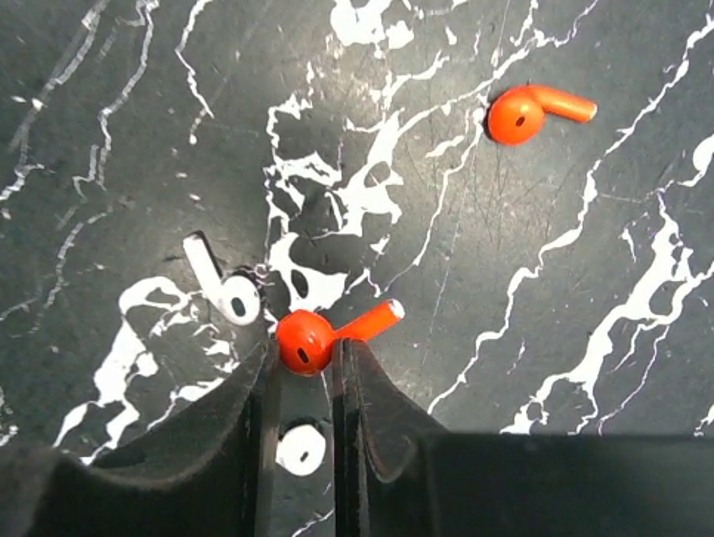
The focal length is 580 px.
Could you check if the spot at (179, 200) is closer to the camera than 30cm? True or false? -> true
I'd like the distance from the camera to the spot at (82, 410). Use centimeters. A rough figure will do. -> 20cm
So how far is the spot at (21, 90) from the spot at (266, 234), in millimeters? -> 85mm
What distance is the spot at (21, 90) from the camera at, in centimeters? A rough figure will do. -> 17cm
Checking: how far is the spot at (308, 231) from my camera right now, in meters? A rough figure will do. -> 0.19m
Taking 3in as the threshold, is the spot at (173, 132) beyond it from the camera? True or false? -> true
